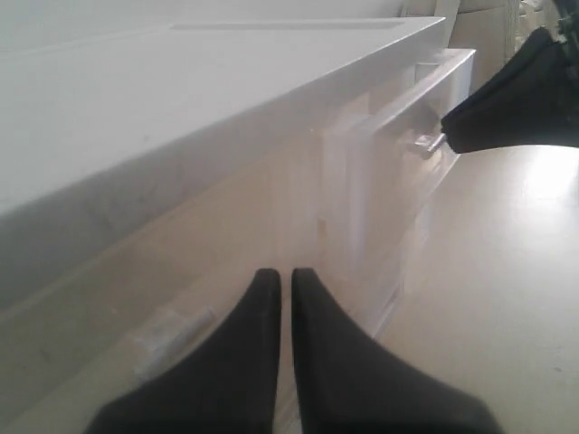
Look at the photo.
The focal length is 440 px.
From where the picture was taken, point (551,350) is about 0.334 meters away.
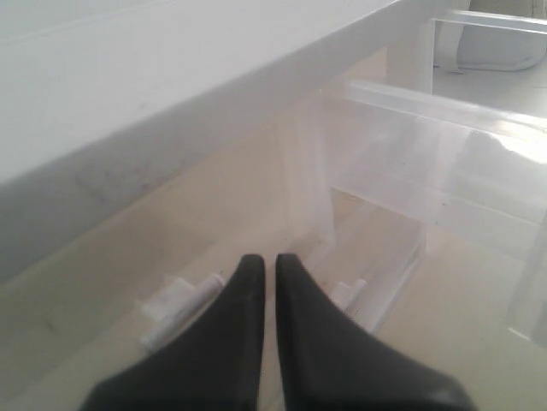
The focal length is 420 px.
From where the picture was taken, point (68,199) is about 0.080 meters away.
